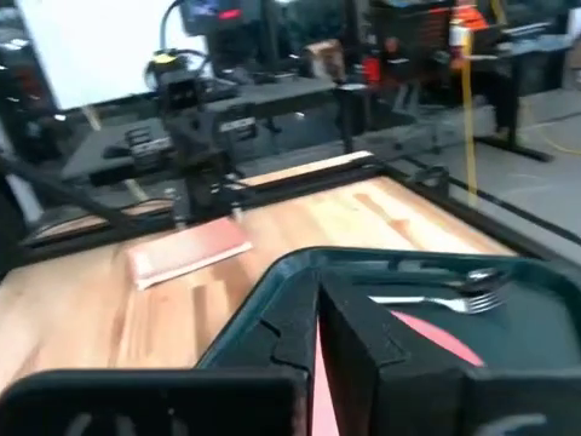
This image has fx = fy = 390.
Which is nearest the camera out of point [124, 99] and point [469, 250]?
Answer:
point [469, 250]
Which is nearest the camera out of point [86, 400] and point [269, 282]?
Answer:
point [86, 400]
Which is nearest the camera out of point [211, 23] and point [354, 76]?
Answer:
point [211, 23]
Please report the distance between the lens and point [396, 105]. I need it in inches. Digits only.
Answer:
134.8
